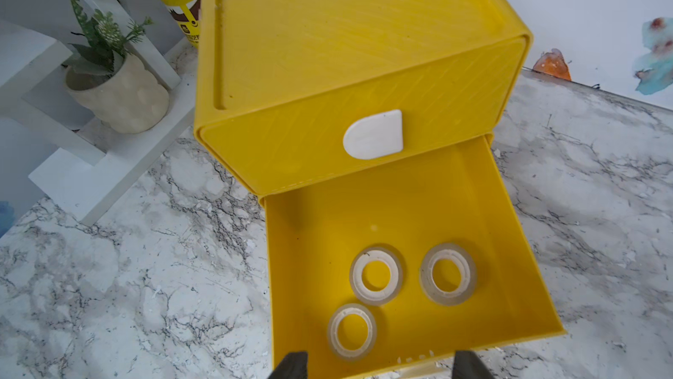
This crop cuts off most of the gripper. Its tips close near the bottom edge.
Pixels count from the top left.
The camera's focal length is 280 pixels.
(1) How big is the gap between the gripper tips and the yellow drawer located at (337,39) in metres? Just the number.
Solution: 0.16
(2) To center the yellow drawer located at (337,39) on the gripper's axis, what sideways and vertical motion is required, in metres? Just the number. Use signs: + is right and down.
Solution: -0.02, -0.10
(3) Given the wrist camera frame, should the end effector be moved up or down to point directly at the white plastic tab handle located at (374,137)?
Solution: up
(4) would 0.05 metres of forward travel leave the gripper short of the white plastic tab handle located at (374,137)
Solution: yes
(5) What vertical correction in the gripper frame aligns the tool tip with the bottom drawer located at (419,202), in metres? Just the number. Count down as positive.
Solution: 0.03
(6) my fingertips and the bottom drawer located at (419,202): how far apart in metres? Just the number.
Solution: 0.19
